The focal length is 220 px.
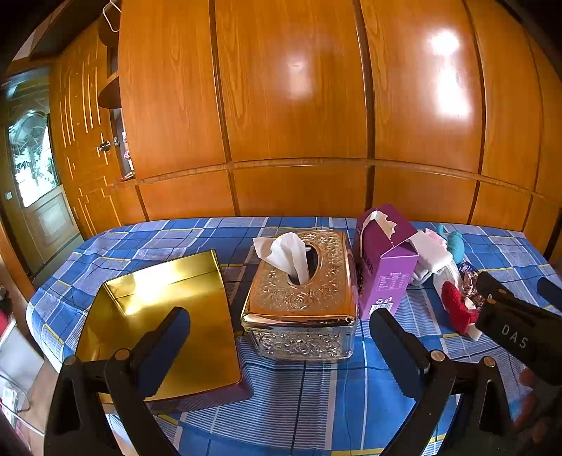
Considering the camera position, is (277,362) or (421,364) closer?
(421,364)

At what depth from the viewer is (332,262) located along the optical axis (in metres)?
0.244

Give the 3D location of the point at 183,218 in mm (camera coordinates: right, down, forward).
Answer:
(-328, -89, 685)

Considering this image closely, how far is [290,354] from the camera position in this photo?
0.724ft

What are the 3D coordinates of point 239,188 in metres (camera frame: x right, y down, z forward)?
(-0.113, -0.161, 0.593)

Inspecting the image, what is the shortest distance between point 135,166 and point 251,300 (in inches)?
27.35

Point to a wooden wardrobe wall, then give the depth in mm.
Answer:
[298,105], 446 mm

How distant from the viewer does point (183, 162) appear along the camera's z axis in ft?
1.878

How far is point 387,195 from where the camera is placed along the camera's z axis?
528mm

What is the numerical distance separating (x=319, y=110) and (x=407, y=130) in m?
0.233

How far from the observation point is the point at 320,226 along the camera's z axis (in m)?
0.531

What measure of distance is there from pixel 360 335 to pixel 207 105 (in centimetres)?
62.2

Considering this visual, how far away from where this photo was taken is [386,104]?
15.69 inches

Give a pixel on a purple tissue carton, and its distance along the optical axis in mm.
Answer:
(383,260), 228 mm

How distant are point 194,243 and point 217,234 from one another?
0.064 m

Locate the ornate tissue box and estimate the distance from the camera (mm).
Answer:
(302,295), 210 mm

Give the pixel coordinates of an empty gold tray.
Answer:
[161, 316]

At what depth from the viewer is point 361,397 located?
187 mm

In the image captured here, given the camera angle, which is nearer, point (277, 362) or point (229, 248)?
point (277, 362)

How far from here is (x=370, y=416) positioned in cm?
16.5

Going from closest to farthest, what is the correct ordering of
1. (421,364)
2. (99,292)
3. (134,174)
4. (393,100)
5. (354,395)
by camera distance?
1. (421,364)
2. (354,395)
3. (99,292)
4. (393,100)
5. (134,174)

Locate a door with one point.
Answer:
(35, 175)
